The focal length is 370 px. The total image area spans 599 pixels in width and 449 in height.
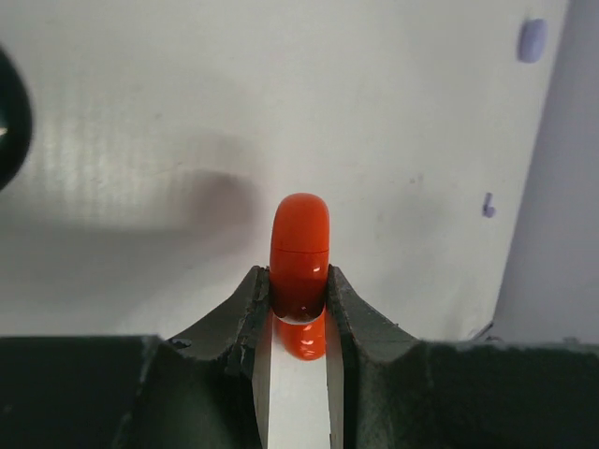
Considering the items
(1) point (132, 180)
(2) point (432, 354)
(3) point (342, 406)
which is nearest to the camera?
(2) point (432, 354)

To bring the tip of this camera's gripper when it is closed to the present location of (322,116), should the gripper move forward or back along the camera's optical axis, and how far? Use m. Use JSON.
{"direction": "forward", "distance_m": 0.042}

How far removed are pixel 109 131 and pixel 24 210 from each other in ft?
0.108

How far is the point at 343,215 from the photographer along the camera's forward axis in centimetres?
22.8

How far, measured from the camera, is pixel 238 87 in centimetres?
14.7

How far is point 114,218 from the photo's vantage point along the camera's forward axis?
0.121 m

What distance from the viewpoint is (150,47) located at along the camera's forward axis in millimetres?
118

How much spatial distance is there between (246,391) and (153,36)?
111 millimetres

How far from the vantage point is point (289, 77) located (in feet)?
0.549

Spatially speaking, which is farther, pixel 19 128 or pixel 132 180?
pixel 132 180

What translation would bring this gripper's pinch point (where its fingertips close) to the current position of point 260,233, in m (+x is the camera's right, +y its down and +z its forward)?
(-0.019, -0.016, 0.026)

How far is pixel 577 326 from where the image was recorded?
673mm

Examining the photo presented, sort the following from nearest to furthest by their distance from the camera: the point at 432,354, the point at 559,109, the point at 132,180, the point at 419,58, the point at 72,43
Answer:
the point at 432,354, the point at 72,43, the point at 132,180, the point at 419,58, the point at 559,109

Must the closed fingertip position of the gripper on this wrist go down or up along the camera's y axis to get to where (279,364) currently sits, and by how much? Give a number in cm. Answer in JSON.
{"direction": "down", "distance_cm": 6.0}

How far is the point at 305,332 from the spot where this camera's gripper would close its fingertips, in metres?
0.055

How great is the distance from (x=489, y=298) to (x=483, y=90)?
410 millimetres

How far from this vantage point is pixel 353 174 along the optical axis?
0.741 feet

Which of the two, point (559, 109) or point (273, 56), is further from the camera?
point (559, 109)

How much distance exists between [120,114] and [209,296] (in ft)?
0.265

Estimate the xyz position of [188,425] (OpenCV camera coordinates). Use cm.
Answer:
(-1.5, 2.7, 5.0)

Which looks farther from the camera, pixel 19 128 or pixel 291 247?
pixel 291 247

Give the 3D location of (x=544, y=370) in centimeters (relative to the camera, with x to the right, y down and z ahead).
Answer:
(2.2, 1.3, 3.2)

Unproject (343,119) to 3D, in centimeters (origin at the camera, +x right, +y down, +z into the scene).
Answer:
(2.5, -6.1, 20.6)

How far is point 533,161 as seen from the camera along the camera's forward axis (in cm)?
70.3

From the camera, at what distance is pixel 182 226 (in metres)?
0.142

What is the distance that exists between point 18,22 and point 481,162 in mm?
445

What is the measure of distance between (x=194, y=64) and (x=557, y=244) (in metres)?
0.770
